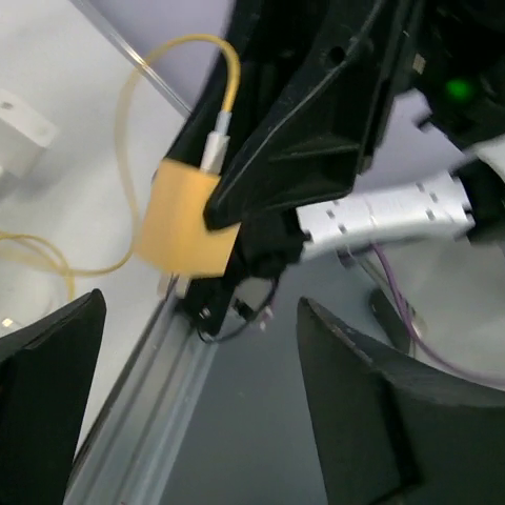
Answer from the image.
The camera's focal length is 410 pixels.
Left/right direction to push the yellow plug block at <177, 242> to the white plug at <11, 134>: left.
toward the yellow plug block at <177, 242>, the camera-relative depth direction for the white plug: closer
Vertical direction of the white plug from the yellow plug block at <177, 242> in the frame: up
